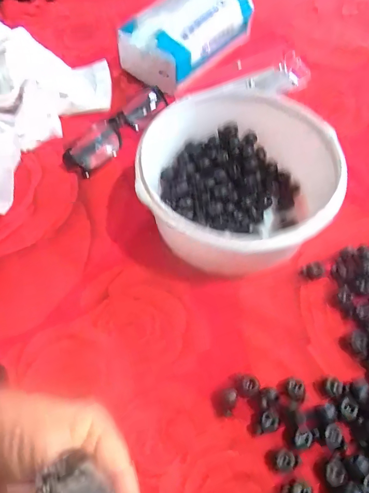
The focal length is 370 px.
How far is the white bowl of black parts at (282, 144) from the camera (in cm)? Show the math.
Endpoints: (134, 182), (347, 182)
Actual size ≈ 18.7 cm
Apparent size = 347 - 134 = 213 px
Distance = focal length * actual size / apparent size = 370 * 18.7 / 213 = 32.5 cm
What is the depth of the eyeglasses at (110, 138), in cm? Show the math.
Endpoints: (69, 170), (159, 89)
Actual size ≈ 13.1 cm
Apparent size = sqrt((159 - 69)^2 + (170 - 89)^2) = 121 px
Distance = focal length * actual size / apparent size = 370 * 13.1 / 121 = 40.1 cm
